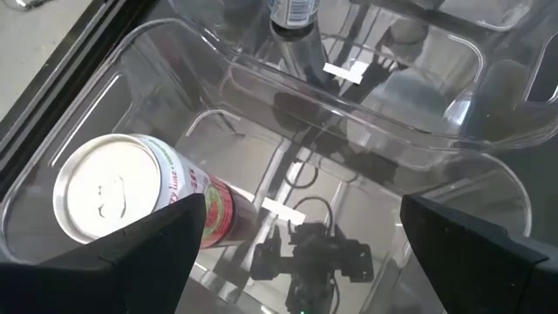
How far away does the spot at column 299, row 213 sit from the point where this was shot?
approx. 9.7 inches

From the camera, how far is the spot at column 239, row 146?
approx. 10.4 inches

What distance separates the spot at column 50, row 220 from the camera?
approx. 6.9 inches

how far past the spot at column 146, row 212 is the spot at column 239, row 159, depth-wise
approx. 5.1 inches

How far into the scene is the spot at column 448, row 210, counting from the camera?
approx. 3.5 inches

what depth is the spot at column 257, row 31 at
approx. 11.6 inches

